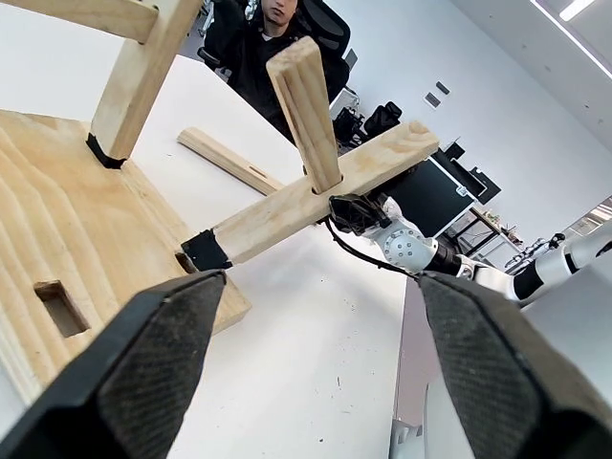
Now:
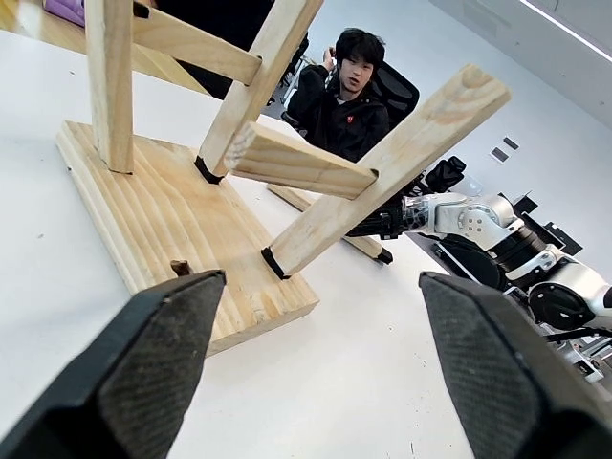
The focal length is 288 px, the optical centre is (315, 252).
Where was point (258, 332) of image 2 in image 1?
hidden
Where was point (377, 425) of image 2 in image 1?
[306, 367]
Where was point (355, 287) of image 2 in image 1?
[287, 243]
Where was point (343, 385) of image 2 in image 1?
[274, 338]
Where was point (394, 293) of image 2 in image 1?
[327, 245]
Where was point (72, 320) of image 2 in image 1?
out of view
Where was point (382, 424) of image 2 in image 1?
[312, 366]
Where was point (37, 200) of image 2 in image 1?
out of view
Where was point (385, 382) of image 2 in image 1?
[316, 329]
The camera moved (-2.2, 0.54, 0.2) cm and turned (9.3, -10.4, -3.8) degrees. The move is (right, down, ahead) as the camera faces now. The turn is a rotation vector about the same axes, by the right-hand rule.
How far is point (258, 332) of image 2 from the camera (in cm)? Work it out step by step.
Match in image 1: hidden, so can't triangulate
Depth ~ 23.4 cm
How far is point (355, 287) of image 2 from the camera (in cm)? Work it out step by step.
Match in image 1: (287, 243)
Lens distortion: small
With the camera's turn undone = (287, 243) rotated by (-9.3, 10.4, 3.8) degrees = (339, 290)
Parallax in x = 339 - 355 = -16 px
Pixels from centre = 339 - 315 = 24 px
Depth = (focal length * move right - pixels from centre * move ahead) / parallax = (288 * (-2.2) - 24 * 0.2) / (-16) = (-633.6 - 4.8) / (-16) = -638.4 / (-16) = 39.9 cm
